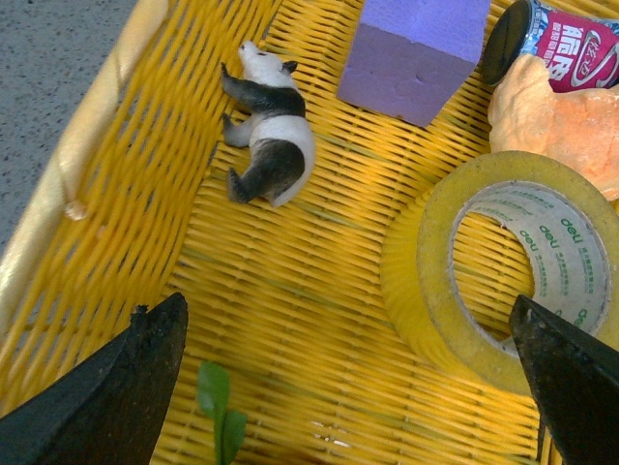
Out of the spot at column 474, row 294 and the spot at column 182, row 395, closest to the camera is the spot at column 182, row 395.
Out of the spot at column 114, row 183 and the spot at column 157, row 223, closest to the camera is the spot at column 114, row 183.
From the look of it, the spot at column 561, row 24 is 20 centimetres from the camera.
The distance between the lens and the spot at column 220, row 203 is 20 centimetres.
Looking through the camera, the spot at column 401, row 374 is about 20 centimetres away.
The estimated distance from the spot at column 114, row 183 to the spot at column 474, row 294 is 19 centimetres.
